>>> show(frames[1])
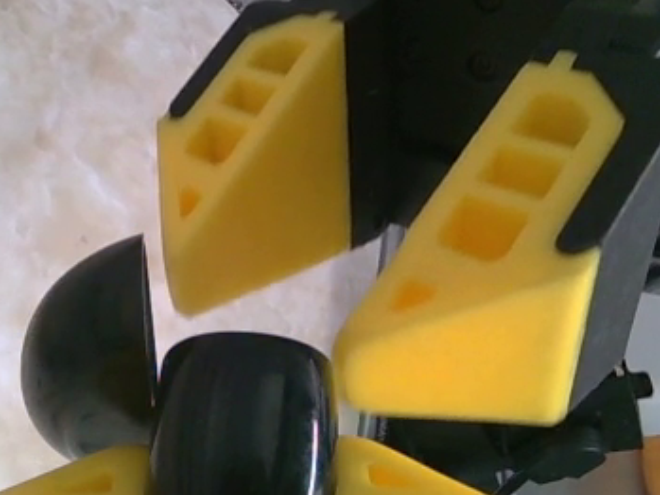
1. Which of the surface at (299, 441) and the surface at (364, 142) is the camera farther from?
surface at (364, 142)
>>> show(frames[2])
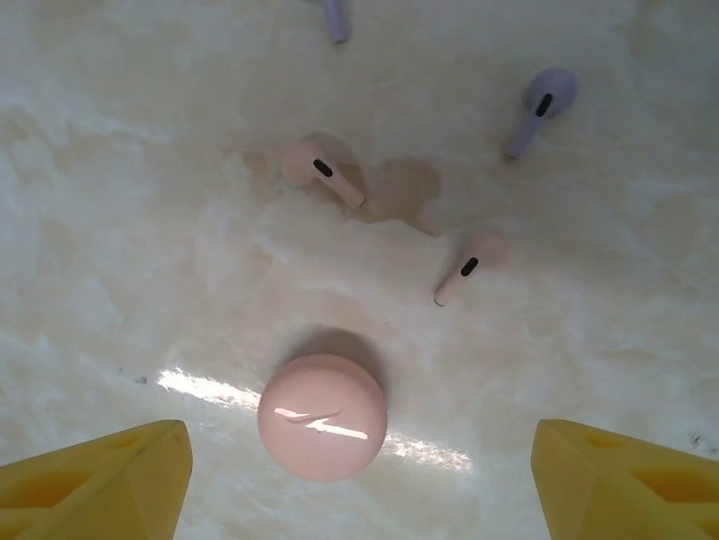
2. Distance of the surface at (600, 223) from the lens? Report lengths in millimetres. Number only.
166
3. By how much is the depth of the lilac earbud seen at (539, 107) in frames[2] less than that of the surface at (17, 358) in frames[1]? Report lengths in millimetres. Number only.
160
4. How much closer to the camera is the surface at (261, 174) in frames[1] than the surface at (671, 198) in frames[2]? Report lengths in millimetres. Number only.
21
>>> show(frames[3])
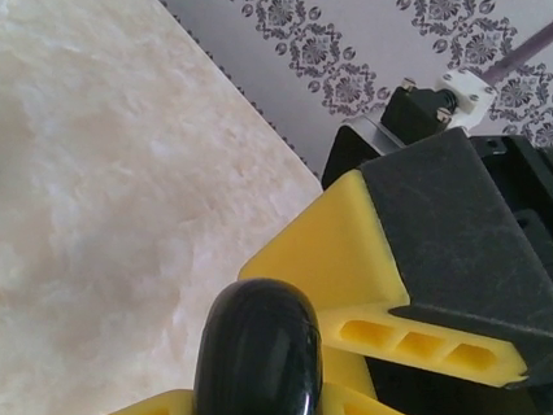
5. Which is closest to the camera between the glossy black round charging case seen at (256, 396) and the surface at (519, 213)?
glossy black round charging case seen at (256, 396)
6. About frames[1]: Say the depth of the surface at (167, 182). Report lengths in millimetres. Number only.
137
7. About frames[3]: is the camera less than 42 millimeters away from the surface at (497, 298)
no
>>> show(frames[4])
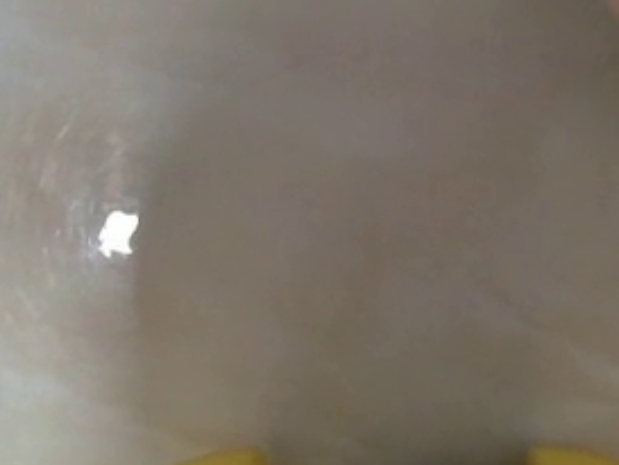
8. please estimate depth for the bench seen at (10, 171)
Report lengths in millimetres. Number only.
86
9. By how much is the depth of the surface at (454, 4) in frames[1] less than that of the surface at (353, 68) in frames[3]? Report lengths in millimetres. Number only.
439
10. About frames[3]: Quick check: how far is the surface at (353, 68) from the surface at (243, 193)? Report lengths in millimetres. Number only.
228
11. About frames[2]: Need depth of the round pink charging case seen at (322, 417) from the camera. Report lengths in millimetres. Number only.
160
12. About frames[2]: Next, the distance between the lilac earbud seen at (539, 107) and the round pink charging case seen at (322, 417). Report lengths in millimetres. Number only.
132
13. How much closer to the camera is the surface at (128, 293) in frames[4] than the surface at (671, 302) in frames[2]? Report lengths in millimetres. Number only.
78
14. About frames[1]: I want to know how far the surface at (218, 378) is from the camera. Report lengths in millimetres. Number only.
77
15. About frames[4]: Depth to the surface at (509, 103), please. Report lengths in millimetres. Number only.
76
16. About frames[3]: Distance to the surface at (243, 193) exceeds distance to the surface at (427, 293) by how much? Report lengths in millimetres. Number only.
367
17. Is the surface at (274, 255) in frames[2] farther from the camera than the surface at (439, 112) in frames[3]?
no
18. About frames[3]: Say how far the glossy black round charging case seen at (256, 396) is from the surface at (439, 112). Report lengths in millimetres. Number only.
158
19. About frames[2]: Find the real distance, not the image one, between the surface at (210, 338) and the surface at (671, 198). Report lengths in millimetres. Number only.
185
